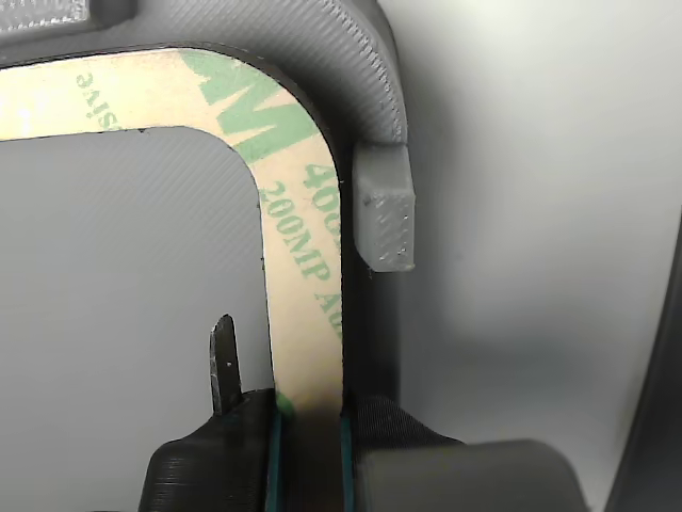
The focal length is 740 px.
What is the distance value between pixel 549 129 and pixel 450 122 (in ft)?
0.08

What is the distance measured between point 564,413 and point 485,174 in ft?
0.26

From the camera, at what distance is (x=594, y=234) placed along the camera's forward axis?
17.7cm

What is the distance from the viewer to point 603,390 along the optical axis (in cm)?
20.1

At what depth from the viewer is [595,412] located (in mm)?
205

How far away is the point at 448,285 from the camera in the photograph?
0.18m

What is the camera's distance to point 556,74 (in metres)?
0.16

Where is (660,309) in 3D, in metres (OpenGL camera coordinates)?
(0.085, -0.010, -0.188)

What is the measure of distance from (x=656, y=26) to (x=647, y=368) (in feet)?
0.33

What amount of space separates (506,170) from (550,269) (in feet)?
0.10

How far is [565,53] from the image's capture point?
0.506ft

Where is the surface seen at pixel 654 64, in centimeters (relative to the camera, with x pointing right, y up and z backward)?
(7.2, 5.0, -15.4)

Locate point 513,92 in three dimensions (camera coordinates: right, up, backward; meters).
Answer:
(0.036, 0.041, -0.160)

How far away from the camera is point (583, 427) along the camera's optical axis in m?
0.21

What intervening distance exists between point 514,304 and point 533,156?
0.133ft

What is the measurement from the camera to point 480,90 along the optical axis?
160 mm

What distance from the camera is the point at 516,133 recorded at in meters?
0.16
